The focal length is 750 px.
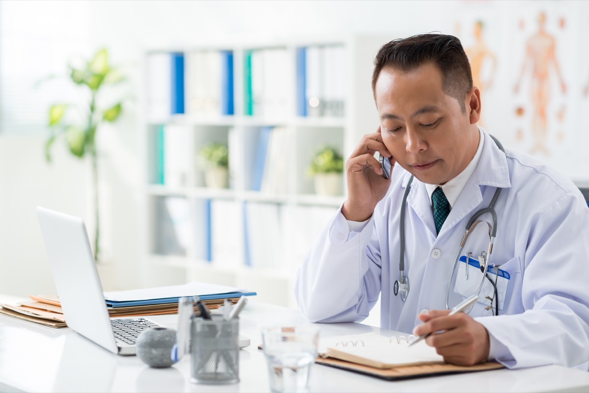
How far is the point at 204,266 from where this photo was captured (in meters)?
4.16

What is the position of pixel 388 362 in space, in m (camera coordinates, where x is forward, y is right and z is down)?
(1.24, 0.16, 0.28)

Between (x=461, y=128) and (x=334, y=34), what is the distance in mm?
1952

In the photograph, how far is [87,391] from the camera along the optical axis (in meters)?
1.16

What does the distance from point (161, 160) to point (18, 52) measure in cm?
123

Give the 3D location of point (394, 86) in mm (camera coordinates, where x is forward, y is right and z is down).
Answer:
(1659, 223, -245)

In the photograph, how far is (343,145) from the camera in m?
3.79

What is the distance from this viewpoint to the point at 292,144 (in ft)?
12.3

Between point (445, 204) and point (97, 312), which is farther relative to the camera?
point (445, 204)

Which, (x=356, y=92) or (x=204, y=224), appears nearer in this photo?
(x=356, y=92)

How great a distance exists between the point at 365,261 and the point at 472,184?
0.31m

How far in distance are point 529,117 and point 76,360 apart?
254 cm

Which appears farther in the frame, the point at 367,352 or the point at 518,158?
the point at 518,158

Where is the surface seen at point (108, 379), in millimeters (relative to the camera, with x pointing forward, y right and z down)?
(1218, -303, 300)

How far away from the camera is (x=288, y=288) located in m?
3.95

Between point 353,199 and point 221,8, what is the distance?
3005 mm

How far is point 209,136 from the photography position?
4.25 meters

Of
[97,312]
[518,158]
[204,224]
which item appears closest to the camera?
[97,312]

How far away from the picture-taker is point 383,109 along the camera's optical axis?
1688 millimetres

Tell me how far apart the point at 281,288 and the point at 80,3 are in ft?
8.00

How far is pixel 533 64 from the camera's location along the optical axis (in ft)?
10.8

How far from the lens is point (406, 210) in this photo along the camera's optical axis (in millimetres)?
1893

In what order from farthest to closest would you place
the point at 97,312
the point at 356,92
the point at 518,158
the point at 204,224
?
the point at 204,224 > the point at 356,92 > the point at 518,158 > the point at 97,312
